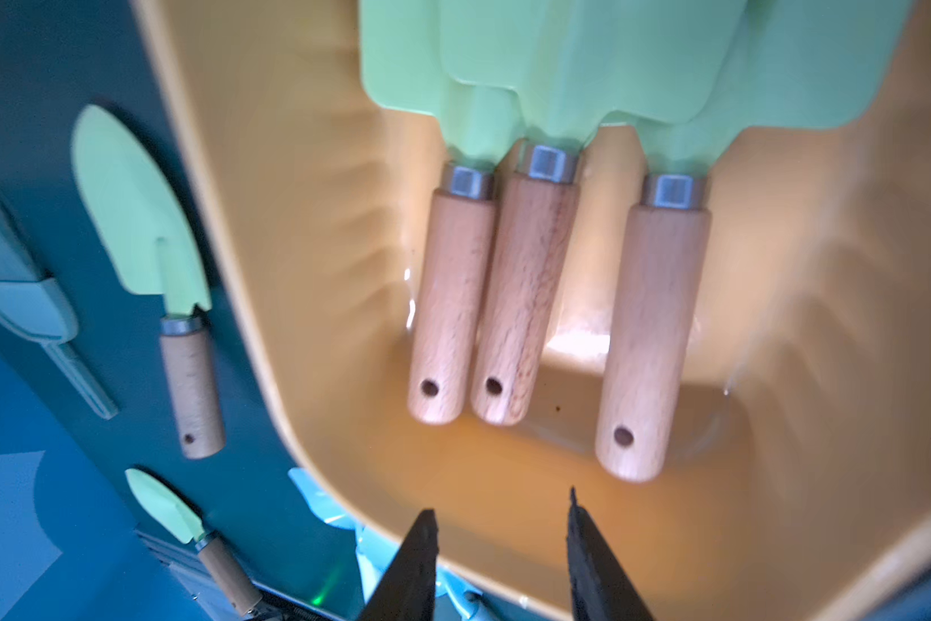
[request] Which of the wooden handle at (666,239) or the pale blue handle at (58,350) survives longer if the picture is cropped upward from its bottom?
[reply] the wooden handle
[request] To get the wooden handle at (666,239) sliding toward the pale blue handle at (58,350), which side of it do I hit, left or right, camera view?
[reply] right
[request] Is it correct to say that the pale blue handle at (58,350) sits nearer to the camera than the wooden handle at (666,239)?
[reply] no
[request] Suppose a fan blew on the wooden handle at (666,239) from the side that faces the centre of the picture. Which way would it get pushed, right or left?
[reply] right
